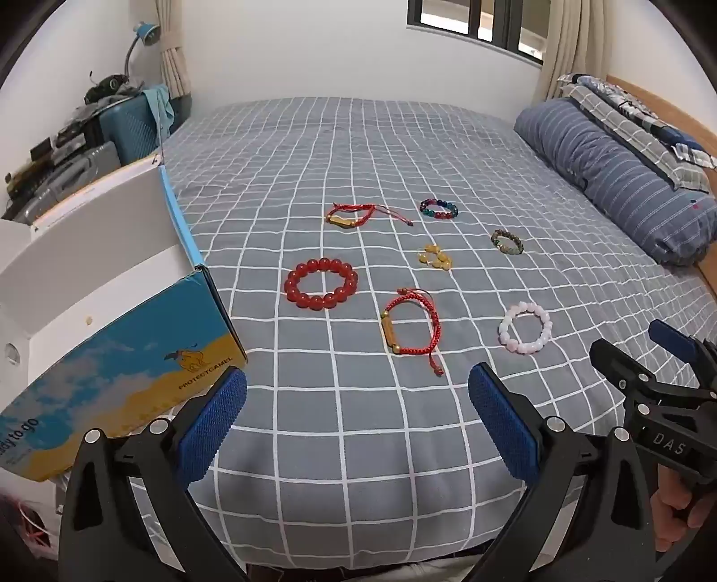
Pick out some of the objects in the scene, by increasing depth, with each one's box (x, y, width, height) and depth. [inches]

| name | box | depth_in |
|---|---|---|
| pale pink bead bracelet | [498, 301, 55, 54] | 9.5 |
| red bead bracelet | [284, 257, 74, 54] | 10.6 |
| red braided bracelet | [381, 288, 63, 89] | 11.2 |
| red braided bracelet | [325, 203, 88, 26] | 14.5 |

